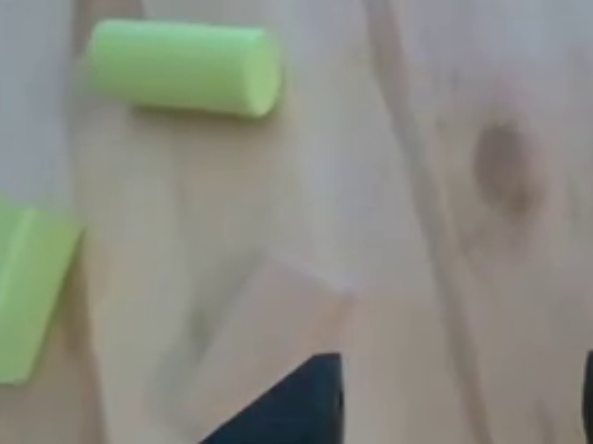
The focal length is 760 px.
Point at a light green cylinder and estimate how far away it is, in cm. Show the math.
Position in the image: (182, 68)
Edge pixels: (88, 60), (283, 74)
Size in pixels = sqrt((283 - 88)**2 + (74 - 60)**2) = 196 px
Actual size ~ 6.8 cm
Distance = focal length * actual size / size in pixels = 760 * 6.8 / 196 = 26.4 cm
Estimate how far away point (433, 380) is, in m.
0.242
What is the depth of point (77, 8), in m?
0.295
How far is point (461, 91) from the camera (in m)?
0.257
